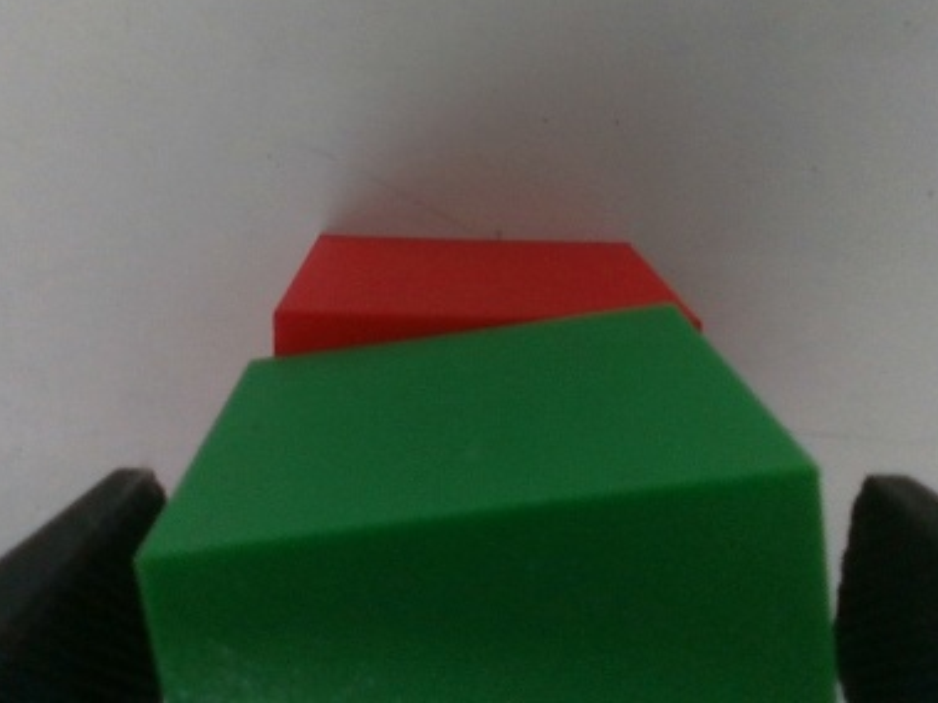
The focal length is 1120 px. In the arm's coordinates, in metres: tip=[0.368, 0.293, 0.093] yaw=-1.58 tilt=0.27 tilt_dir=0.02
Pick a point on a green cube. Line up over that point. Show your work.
Green cube: at (491, 516)
Where the gripper would land: (497, 564)
Gap right in the image ≈ -0.002 m
Gap up in the image ≈ 0.016 m
Image right, in the arm's axes = (cos(yaw), sin(yaw)) = (cos(-1.58), sin(-1.58)) = (-0.009, -1.000)
Image up, in the arm's axes = (-sin(yaw), cos(yaw)) = (1.000, -0.009)
Move = gap right * image right + gap up * image up = -0.002 * (-0.009, -1.000) + 0.016 * (1.000, -0.009) = (0.016, 0.002) m
Target = tip + move = (0.368, 0.293) + (0.016, 0.002) = (0.384, 0.295) m
Length of the move = sqrt(0.016^2 + 0.002^2) = 0.016 m
Lined up already (within 0.02 m)? 0.016 < 0.02, so yes
